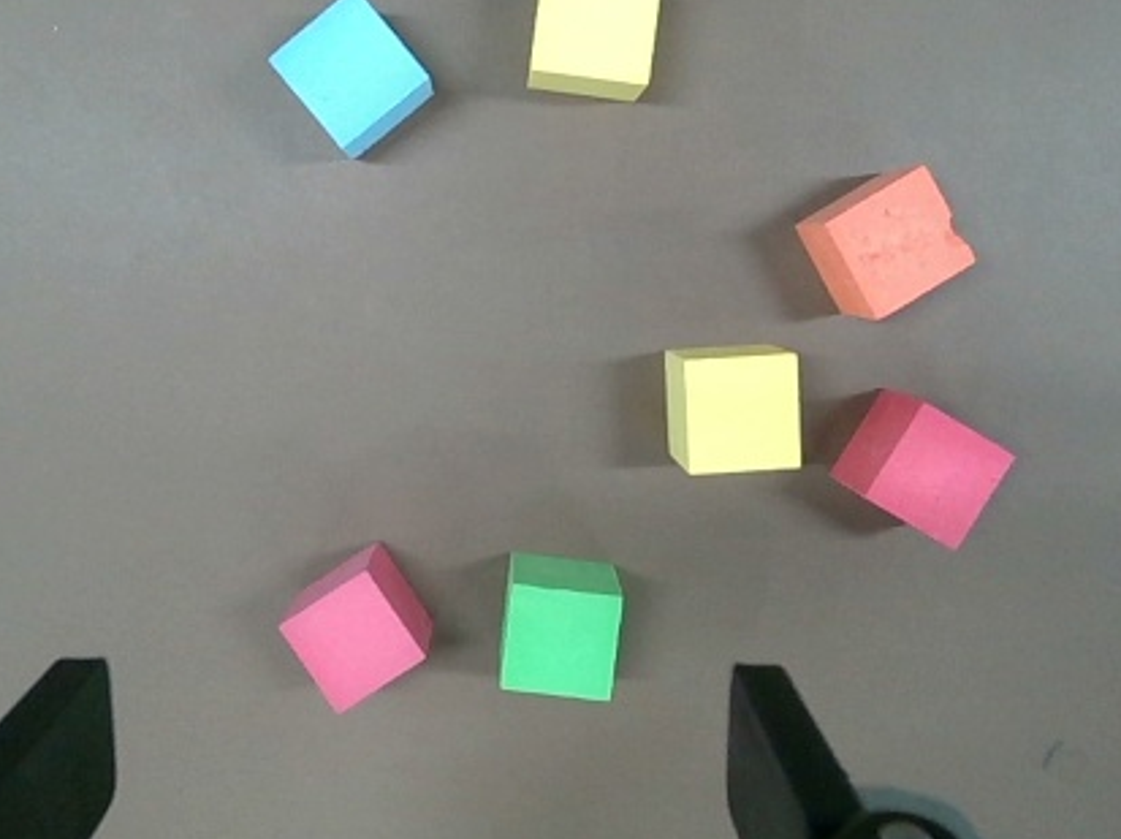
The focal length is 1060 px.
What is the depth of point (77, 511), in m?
0.625
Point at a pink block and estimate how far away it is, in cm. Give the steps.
Position in the image: (916, 460)
Edges: (893, 515), (952, 417)
Apparent size = sqrt((952 - 893)^2 + (515 - 417)^2) = 114 px
Real size ≈ 6.2 cm
Distance = focal length * real size / apparent size = 1060 * 6.2 / 114 = 57.6 cm
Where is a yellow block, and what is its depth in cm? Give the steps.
Position in the image: (734, 411)
Edges: (731, 349), (736, 471)
Apparent size = sqrt((736 - 731)^2 + (471 - 349)^2) = 122 px
Real size ≈ 6.6 cm
Distance = focal length * real size / apparent size = 1060 * 6.6 / 122 = 57.3 cm
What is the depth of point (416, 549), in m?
0.630
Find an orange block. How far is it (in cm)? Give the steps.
Position in the image: (886, 243)
Edges: (824, 277), (949, 211)
Apparent size = sqrt((949 - 824)^2 + (277 - 211)^2) = 141 px
Real size ≈ 7.3 cm
Distance = focal length * real size / apparent size = 1060 * 7.3 / 141 = 54.9 cm
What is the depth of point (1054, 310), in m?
0.625
